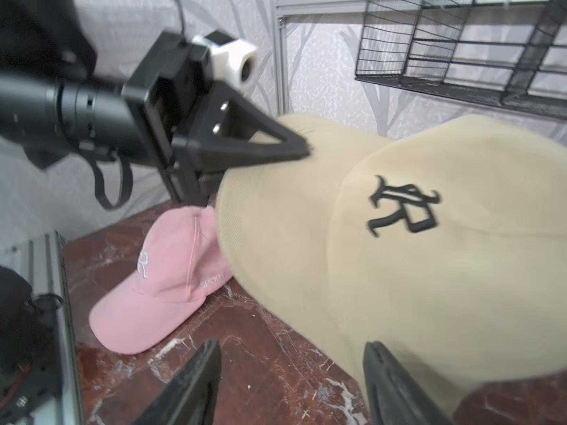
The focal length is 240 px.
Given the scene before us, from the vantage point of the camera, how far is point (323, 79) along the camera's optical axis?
70.4 cm

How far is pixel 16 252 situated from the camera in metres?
0.55

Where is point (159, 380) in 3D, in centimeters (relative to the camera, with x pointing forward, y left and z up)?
(34.1, 17.5, -22.1)

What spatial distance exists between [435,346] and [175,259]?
366 millimetres

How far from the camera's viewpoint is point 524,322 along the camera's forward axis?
0.10 meters

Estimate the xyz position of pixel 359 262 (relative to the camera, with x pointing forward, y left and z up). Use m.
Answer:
(0.141, -0.045, -0.028)

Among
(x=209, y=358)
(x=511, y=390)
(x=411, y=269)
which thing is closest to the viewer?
(x=209, y=358)

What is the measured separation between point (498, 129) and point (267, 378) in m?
0.36

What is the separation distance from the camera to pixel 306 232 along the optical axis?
6.13 inches

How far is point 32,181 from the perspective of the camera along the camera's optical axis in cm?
54.7

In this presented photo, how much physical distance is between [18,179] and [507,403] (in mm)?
936

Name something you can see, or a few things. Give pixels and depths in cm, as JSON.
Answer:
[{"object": "pink cap", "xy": [163, 287], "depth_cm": 38.7}]

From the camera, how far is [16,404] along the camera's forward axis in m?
0.32

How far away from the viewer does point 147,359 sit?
0.36 m

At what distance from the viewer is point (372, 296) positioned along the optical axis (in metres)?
0.13

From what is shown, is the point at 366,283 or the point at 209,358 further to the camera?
the point at 366,283

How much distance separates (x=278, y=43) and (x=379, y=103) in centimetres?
38.4

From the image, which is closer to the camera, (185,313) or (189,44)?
(189,44)
